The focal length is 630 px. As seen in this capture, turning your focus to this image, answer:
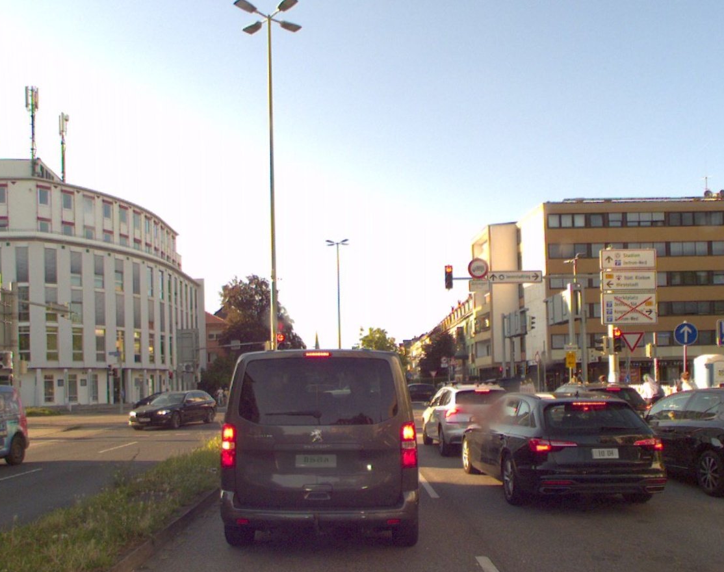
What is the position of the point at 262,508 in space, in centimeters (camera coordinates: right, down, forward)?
(-88, 192, 524)

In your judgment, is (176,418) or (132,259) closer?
(176,418)

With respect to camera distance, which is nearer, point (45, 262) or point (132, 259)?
point (45, 262)

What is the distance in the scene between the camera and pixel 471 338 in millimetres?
76444

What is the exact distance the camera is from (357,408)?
557cm

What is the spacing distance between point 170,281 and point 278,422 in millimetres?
71728

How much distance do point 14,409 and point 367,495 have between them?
37.7 ft

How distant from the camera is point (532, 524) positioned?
6738mm

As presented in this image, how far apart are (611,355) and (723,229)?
15925 millimetres

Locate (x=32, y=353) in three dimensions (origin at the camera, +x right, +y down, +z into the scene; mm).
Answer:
(-30198, 6184, 55788)

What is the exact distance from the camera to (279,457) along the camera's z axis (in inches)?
216

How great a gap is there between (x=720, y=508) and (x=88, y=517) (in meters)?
7.29

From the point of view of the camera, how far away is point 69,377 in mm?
59251

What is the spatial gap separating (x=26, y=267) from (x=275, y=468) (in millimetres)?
59777

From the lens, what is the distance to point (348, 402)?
5557mm

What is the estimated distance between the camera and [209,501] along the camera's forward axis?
787cm

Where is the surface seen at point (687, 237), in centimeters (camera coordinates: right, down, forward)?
(3046, -410, 6235)

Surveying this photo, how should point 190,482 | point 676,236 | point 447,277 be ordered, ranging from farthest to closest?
point 676,236 → point 447,277 → point 190,482

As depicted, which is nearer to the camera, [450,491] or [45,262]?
[450,491]

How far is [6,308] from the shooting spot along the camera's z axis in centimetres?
2687

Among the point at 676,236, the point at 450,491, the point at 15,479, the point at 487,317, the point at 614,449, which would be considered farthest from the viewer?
the point at 487,317

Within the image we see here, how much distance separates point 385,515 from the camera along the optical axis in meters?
5.28

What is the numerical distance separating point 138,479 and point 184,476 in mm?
680
